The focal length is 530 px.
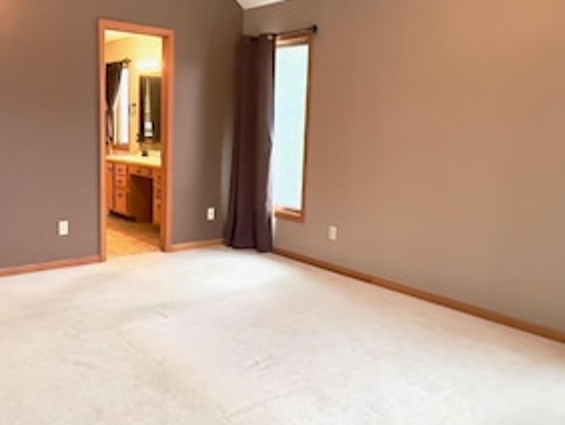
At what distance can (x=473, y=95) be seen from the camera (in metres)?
3.68

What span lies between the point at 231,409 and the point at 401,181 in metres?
2.39

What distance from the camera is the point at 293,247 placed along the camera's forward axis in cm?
516

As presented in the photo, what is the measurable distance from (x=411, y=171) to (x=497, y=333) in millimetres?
1294

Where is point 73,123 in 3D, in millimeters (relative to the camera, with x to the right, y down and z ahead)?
(-1765, -753, 4286)

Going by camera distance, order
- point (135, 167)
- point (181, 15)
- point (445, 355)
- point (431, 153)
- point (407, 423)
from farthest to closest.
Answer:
point (135, 167), point (181, 15), point (431, 153), point (445, 355), point (407, 423)

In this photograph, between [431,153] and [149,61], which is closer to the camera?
[431,153]

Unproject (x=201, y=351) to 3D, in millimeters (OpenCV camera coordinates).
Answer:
(-464, 768, 2957)

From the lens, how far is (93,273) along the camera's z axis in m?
4.33

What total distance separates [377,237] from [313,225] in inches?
29.0

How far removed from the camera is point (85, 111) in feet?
14.2

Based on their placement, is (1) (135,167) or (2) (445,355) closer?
(2) (445,355)

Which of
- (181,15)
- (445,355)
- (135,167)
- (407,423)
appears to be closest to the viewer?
(407,423)

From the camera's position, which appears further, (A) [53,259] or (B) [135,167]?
(B) [135,167]

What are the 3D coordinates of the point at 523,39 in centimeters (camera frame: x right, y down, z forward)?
(151, -110, 340)

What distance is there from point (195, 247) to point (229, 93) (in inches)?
63.0

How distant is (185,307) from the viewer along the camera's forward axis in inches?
143

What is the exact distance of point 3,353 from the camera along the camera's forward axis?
2790mm

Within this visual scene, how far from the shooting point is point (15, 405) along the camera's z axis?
2301mm

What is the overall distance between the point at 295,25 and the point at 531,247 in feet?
9.02

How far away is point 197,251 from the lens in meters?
5.21

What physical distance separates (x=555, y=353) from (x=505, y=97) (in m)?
1.60

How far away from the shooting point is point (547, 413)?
2532 mm
